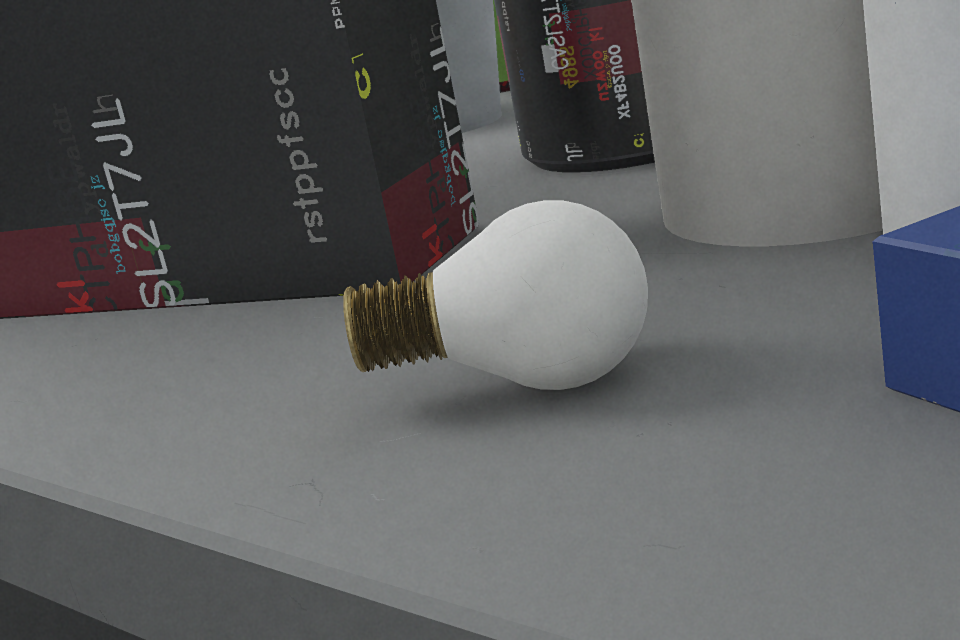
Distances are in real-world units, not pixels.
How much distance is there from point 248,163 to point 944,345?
0.18 metres

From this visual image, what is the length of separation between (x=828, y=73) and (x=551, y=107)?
134 mm

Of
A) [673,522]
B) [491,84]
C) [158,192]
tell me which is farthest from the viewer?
[491,84]

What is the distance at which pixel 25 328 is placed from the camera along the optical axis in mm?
348

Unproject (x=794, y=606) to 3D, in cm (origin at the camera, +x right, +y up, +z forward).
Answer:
(3.9, -3.5, 15.2)

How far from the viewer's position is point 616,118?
15.25 inches

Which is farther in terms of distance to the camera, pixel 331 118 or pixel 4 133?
pixel 4 133

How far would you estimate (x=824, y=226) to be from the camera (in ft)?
0.94

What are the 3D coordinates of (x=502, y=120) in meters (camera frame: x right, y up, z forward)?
(0.010, 0.085, 0.526)

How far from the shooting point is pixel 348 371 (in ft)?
0.86

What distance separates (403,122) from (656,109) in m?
0.06

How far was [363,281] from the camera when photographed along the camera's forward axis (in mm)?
314

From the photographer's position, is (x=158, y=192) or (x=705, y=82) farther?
(x=158, y=192)

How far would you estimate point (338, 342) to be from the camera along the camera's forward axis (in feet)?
0.93

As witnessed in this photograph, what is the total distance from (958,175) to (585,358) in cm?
8.2

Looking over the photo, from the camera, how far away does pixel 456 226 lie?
34.4 centimetres

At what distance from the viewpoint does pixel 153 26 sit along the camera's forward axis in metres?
0.31
